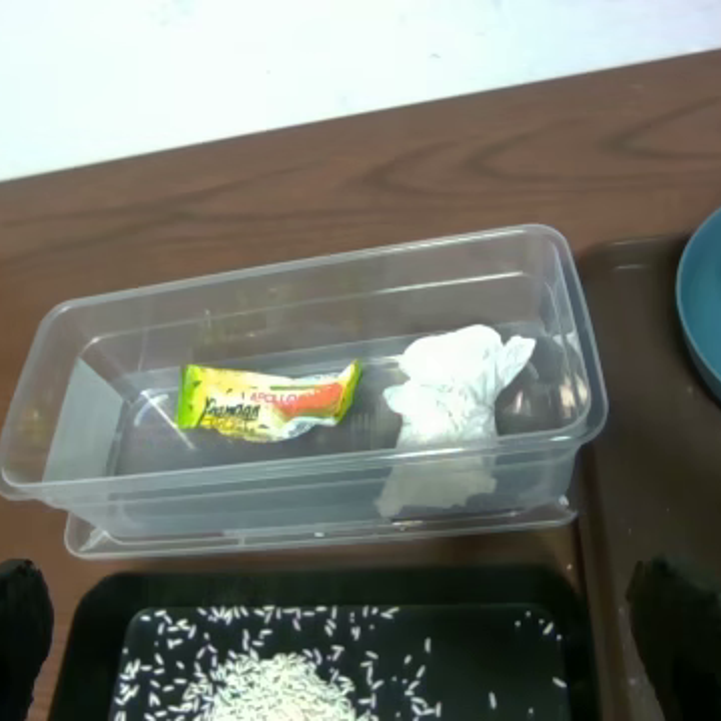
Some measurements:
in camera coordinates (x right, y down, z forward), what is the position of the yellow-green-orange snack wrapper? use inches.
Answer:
[-2.0, 1.2, 16.8]
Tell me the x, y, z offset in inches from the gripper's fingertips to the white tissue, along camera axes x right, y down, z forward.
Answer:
[3.1, -1.2, 11.8]
